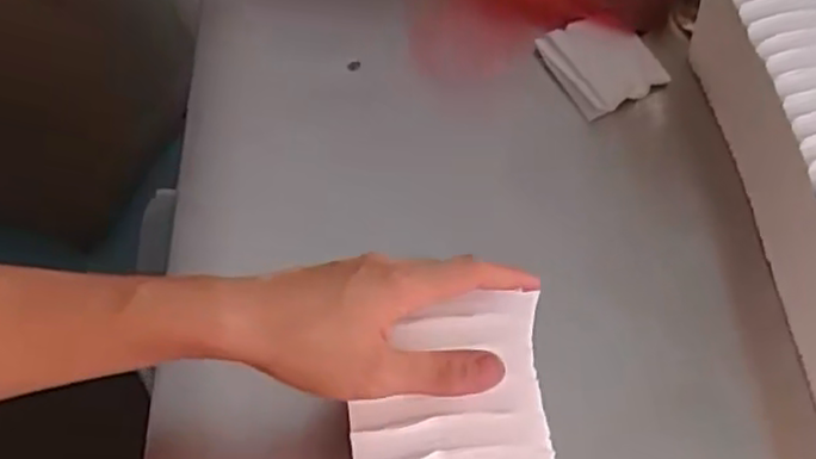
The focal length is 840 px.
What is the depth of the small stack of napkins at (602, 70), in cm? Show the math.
Endpoints: (569, 24), (617, 108)
Real size ≈ 7.8 cm
Size in the image = √((617 − 569)² + (108 − 24)²) = 97 px
Depth = focal length × real size / size in the image = 840 × 7.8 / 97 = 67.5 cm
